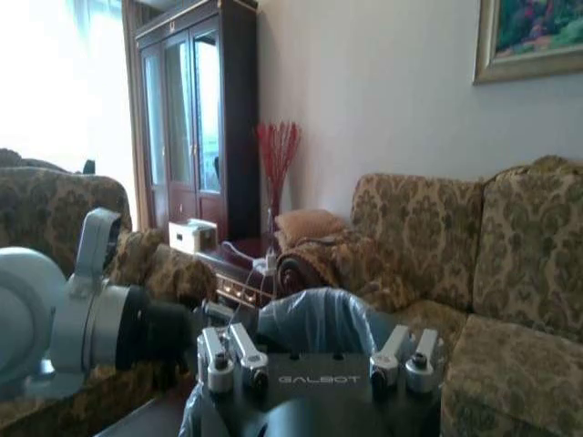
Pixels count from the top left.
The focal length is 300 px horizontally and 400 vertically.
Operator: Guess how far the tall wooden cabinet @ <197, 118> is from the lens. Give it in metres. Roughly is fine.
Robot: 2.8 m
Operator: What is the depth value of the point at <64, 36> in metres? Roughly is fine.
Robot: 3.1 m
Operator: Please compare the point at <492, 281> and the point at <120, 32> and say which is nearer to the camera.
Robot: The point at <492, 281>
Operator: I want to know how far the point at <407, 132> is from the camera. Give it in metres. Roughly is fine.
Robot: 2.0 m
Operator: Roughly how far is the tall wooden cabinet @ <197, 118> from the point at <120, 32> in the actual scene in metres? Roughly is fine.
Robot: 1.5 m
